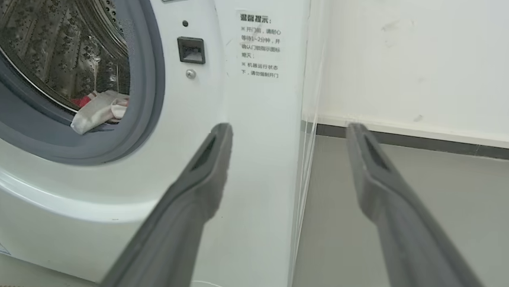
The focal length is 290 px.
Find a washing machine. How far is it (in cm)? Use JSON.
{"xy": [151, 2], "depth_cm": 23.5}
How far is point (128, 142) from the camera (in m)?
0.32
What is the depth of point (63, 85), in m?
0.58
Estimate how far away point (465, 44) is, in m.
0.74
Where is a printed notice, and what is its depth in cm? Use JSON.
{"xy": [261, 37], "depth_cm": 21.2}
